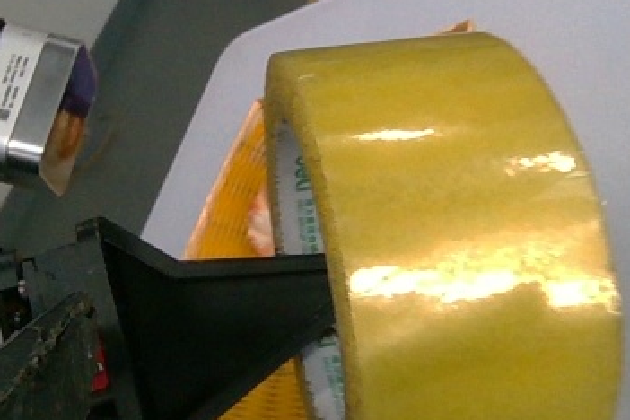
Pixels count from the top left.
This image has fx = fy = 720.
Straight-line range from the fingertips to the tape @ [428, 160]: 2.4 cm.
